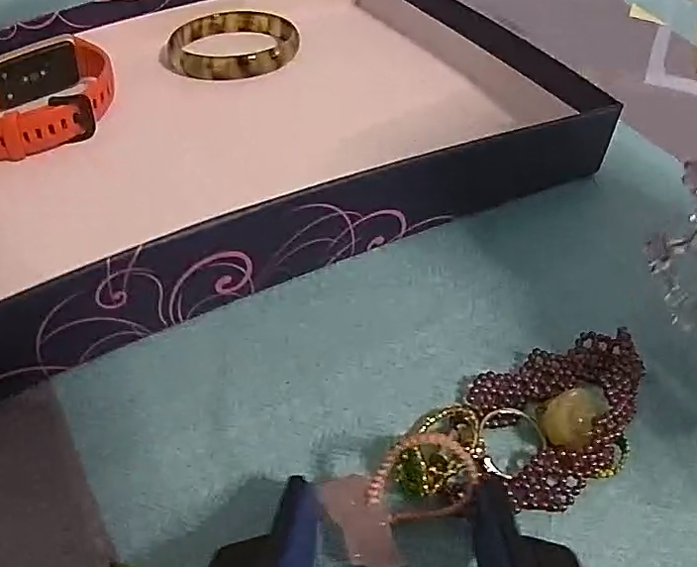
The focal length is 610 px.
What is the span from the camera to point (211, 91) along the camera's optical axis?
9.59 inches

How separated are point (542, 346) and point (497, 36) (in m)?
0.153

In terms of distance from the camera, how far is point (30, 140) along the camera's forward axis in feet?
0.664

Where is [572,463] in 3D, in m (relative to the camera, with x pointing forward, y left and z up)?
(0.132, -0.053, -0.042)

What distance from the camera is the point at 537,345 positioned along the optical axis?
0.526 ft

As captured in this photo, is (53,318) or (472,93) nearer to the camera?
(53,318)

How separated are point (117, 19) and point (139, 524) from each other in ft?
0.784

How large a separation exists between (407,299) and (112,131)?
137 mm

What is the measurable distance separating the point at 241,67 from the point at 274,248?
125 mm

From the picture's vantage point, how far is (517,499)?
12.7cm

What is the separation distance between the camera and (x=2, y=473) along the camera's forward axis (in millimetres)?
125

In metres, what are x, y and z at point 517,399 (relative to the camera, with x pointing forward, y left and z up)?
(0.147, -0.042, -0.029)

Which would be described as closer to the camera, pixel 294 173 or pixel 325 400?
pixel 325 400

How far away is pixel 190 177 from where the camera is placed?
0.661 ft

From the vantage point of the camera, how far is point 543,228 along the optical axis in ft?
0.642

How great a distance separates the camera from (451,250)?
18.5 cm

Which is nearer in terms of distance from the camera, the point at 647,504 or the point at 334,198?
the point at 647,504

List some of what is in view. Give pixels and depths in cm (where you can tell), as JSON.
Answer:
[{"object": "pink charm", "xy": [362, 539], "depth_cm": 11.9}, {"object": "dark blue tray", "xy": [191, 285], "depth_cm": 15.1}, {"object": "mottled bangle", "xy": [232, 45]}, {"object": "purple bead bracelet", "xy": [620, 377]}, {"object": "orange watch", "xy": [32, 97]}]
